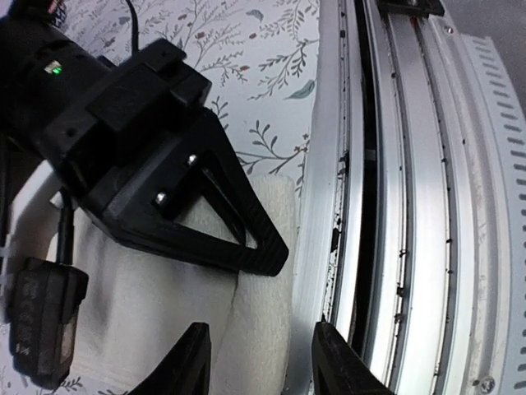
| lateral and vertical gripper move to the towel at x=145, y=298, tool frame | 0.068 metres to the left and 0.032 metres down |
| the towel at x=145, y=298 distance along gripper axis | 0.044 metres |
